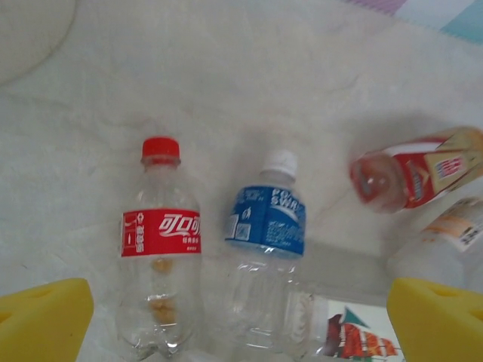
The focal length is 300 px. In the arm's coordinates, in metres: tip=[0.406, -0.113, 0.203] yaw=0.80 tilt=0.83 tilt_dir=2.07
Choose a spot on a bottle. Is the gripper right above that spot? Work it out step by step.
Bottle: pixel (160, 309)
Going straight down, the gripper lands at: (178, 288)
Gap right in the image ~ -0.014 m
Gap up in the image ~ -0.016 m
Image right, in the arm's axes = (cos(yaw), sin(yaw)) = (cos(0.80), sin(0.80)) = (0.697, 0.717)
Image up, in the arm's axes = (-sin(yaw), cos(yaw)) = (-0.717, 0.697)
Move = gap right * image right + gap up * image up = -0.014 * (0.697, 0.717) + (-0.016) * (-0.717, 0.697) = (0.002, -0.021) m
Target = tip + move = (0.406, -0.113) + (0.002, -0.021) = (0.408, -0.134) m
Length of the move = sqrt(0.002**2 + (-0.021)**2) = 0.021 m
Lined up (within 0.02 m)? 0.021 >= 0.02, so no
